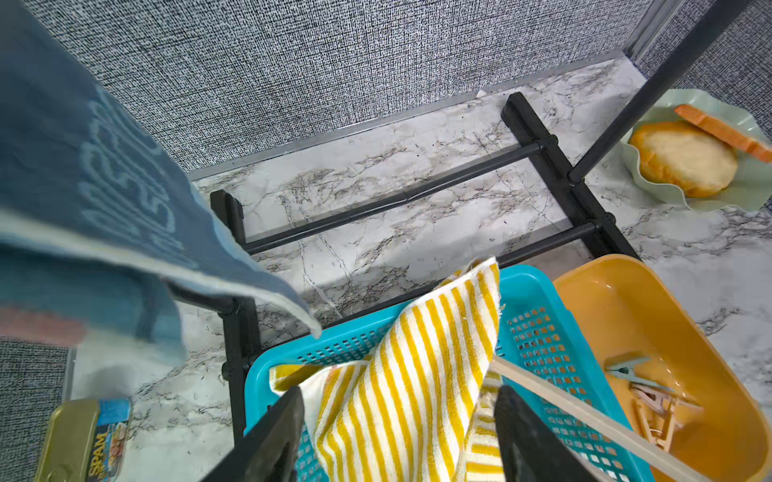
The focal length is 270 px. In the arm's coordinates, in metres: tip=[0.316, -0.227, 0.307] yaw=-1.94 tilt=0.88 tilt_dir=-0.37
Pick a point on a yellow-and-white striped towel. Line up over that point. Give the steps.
Yellow-and-white striped towel: at (400, 409)
Going straight down, the gripper lands at: (395, 380)
Offset right in the picture ≈ 0.005 m
Offset up in the picture ≈ -0.025 m
Picture right, in the arm's axes = (cos(yaw), sin(yaw)) = (cos(-1.94), sin(-1.94)) = (-0.361, -0.933)
Picture up, in the arm's axes = (-sin(yaw), cos(yaw)) = (0.933, -0.361)
Move = offset right × picture right + offset up × picture up = 0.005 × (-0.361, -0.933) + (-0.025) × (0.933, -0.361) = (-0.025, 0.004) m
New position = tip + move = (0.316, -0.227) + (-0.025, 0.004) = (0.291, -0.223) m
Distance to move = √((-0.025)² + 0.004²) = 0.025 m
Lined up to begin with (within 0.02 m)? 0.025 ≥ 0.02, so no
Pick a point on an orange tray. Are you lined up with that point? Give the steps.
Orange tray: at (633, 320)
Going straight down, the gripper lands at: (395, 380)
Offset right in the picture ≈ 0.332 m
Offset up in the picture ≈ 0.067 m
Picture right, in the arm's axes = (cos(yaw), sin(yaw)) = (cos(-1.94), sin(-1.94)) = (-0.361, -0.933)
Picture up, in the arm's axes = (-sin(yaw), cos(yaw)) = (0.933, -0.361)
Move = offset right × picture right + offset up × picture up = 0.332 × (-0.361, -0.933) + 0.067 × (0.933, -0.361) = (-0.057, -0.334) m
New position = tip + move = (0.316, -0.227) + (-0.057, -0.334) = (0.259, -0.561) m
Distance to move = √((-0.057)² + (-0.334)²) = 0.339 m
Lined up (within 0.02 m)? 0.339 ≥ 0.02, so no
